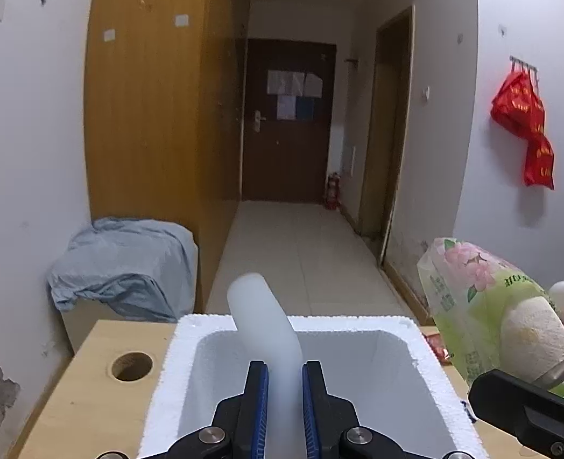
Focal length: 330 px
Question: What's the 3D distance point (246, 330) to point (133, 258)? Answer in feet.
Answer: 4.1

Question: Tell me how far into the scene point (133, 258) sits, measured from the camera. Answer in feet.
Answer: 4.0

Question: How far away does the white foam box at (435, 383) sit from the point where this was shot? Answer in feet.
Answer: 0.6

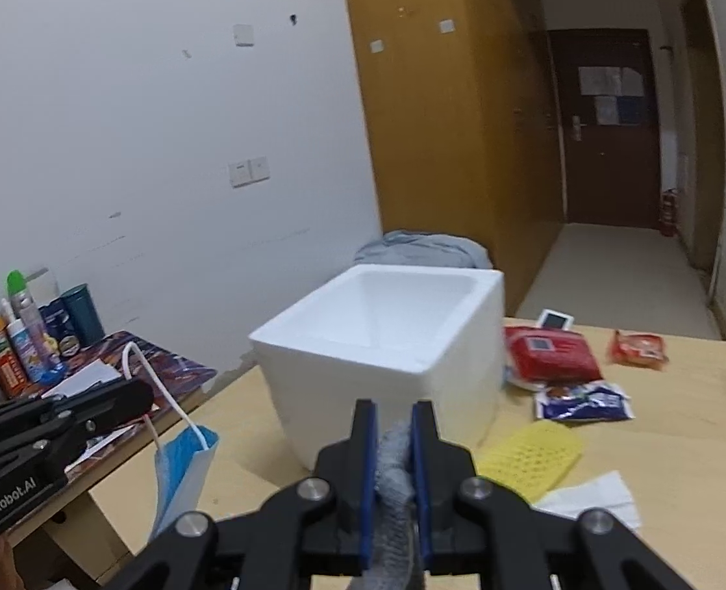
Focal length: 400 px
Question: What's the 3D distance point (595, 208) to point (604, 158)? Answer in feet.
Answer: 1.8

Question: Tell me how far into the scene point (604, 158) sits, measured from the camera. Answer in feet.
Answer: 10.7

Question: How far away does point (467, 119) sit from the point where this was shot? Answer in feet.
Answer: 5.1

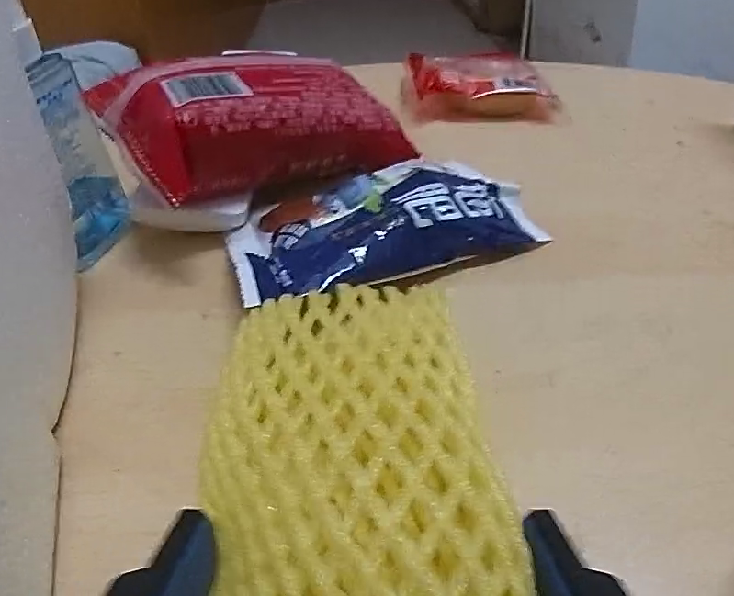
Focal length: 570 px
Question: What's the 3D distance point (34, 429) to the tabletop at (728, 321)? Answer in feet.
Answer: 0.7

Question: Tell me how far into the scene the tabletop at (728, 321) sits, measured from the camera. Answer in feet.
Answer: 0.6

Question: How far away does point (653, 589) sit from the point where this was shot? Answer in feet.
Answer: 0.4

